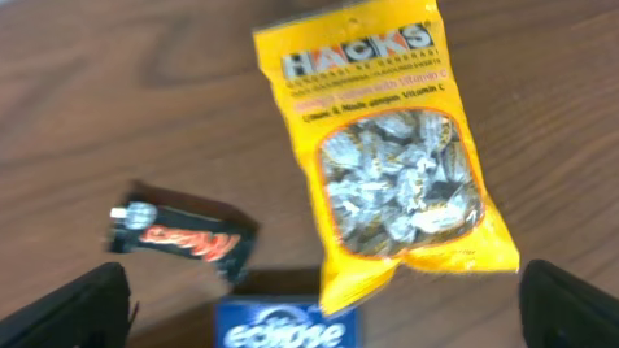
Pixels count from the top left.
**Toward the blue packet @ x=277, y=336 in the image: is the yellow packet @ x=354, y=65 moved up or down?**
Down

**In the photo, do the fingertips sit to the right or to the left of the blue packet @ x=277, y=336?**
Right

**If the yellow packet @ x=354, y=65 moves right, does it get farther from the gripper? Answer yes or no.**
Yes

